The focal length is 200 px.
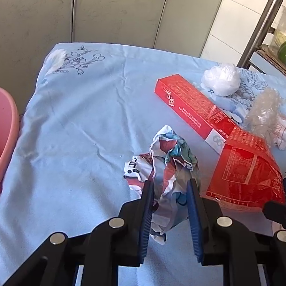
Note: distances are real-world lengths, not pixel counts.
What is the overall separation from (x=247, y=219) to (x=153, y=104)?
188 mm

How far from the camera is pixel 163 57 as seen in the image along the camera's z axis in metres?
0.339

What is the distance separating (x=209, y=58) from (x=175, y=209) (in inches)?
45.34

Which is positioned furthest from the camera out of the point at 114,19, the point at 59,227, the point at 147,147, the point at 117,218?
the point at 114,19

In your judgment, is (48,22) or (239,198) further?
(48,22)

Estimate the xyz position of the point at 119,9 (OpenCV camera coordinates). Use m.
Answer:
(-0.108, -0.507, 0.627)

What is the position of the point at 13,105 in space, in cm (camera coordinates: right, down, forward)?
(-16.6, -4.5, 20.7)

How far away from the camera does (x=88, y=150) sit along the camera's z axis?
0.672ft

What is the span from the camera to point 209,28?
946 mm

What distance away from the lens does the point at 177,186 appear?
12.0cm

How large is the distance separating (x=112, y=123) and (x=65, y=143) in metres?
0.061

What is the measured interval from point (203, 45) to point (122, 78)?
97.2cm

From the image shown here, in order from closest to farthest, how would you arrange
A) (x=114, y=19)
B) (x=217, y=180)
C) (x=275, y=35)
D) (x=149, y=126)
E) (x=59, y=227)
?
(x=59, y=227)
(x=217, y=180)
(x=149, y=126)
(x=275, y=35)
(x=114, y=19)

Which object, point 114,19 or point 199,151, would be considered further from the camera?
point 114,19

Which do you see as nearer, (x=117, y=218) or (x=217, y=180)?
(x=117, y=218)

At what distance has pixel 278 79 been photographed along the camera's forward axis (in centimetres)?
38.8

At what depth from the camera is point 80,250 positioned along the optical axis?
0.238 ft

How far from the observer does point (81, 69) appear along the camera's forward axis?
10.78 inches

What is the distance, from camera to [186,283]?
13.3 cm

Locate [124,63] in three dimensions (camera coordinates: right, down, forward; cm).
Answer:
(-3.3, -13.1, 30.8)

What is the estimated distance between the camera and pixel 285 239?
0.056 meters

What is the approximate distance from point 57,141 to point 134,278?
0.156 metres

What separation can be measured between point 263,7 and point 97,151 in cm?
99.4
